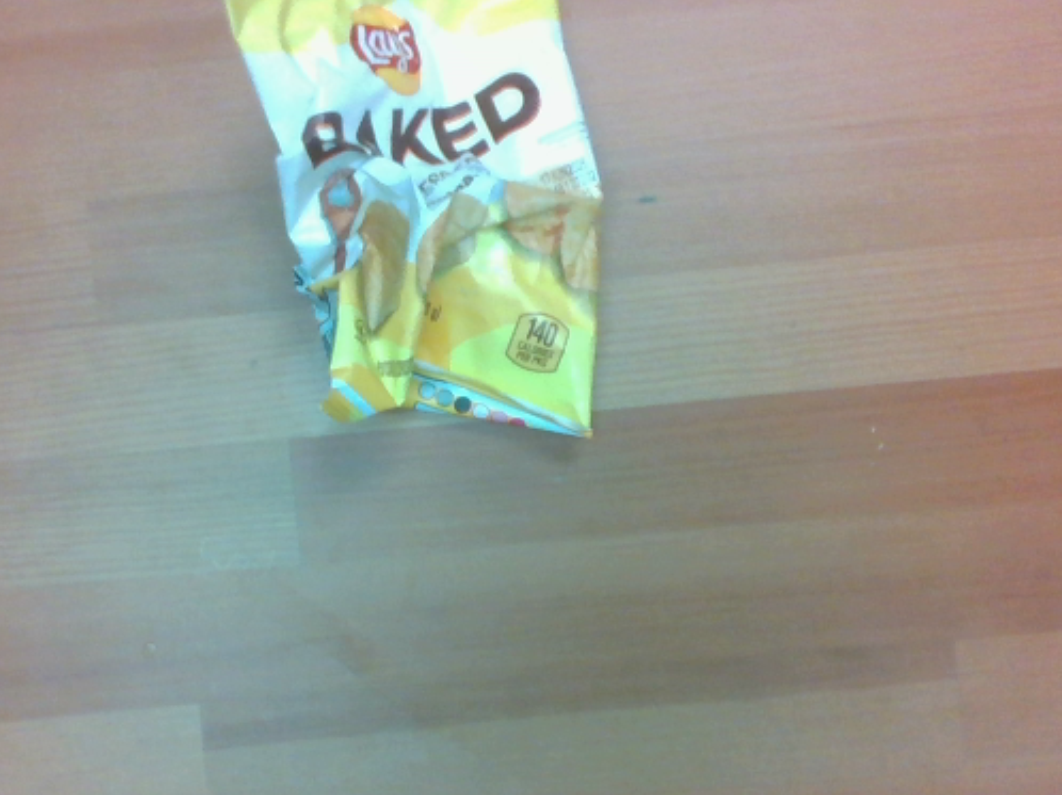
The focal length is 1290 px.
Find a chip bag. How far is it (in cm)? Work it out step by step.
Location: (436, 165)
Edge pixels: (286, 215), (598, 215)
Size in pixels = 598 − 286 = 312 px
Actual size ≈ 10.0 cm
Distance = focal length × actual size ÷ size in pixels = 1290 × 10.0 ÷ 312 = 41.3 cm
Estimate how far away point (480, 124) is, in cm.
40.5
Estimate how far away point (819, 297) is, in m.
0.423
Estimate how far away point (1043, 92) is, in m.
0.425
